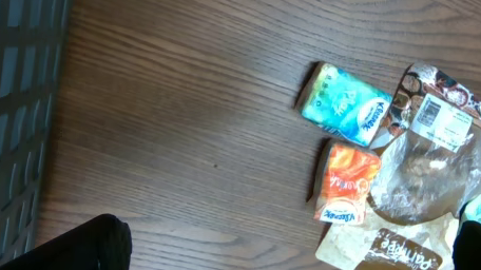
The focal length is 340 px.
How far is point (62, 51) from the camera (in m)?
0.275
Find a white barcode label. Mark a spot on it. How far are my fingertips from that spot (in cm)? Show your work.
Where the fingertips would meet: at (286, 236), depth ≈ 9.5 cm
White barcode label: at (441, 123), depth ≈ 32.6 cm
Forward = object depth − fingertip depth = 32.6 − 9.5 = 23.1 cm
Right of the fingertips ≈ 14.5 cm
Down from the fingertips ≈ -2.5 cm
Total distance = √(forward² + right² + down²) = √(23.1² + 14.5² + (-2.5)²) = 27.4 cm
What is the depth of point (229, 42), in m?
0.306
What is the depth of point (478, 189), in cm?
33.8
